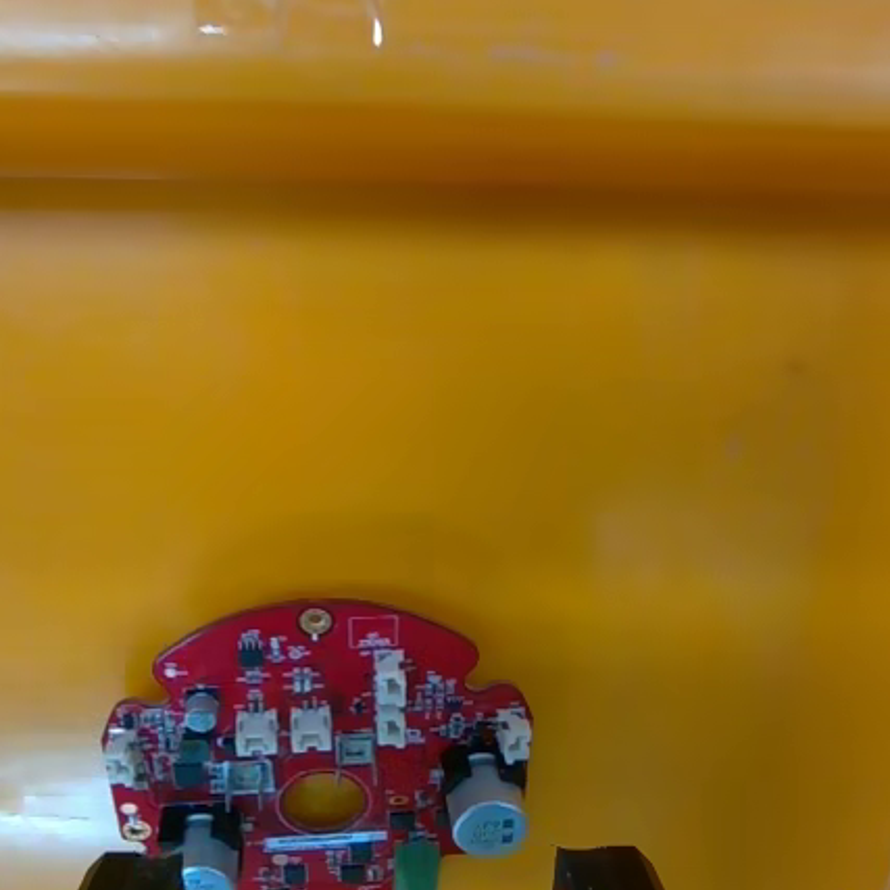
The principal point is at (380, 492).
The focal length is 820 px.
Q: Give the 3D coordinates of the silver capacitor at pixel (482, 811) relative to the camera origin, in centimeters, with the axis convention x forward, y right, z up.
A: (16.7, 2.1, -6.5)
